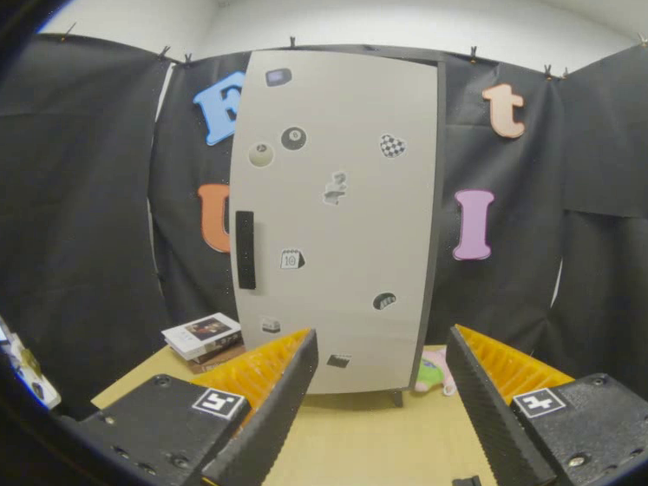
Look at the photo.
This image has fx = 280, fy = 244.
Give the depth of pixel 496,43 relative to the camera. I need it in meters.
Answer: 0.81
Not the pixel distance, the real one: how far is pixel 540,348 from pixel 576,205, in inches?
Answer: 33
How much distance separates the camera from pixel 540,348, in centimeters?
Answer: 103
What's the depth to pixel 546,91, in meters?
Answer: 0.80
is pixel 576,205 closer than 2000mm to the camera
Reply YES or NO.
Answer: YES
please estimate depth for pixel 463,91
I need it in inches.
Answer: 35
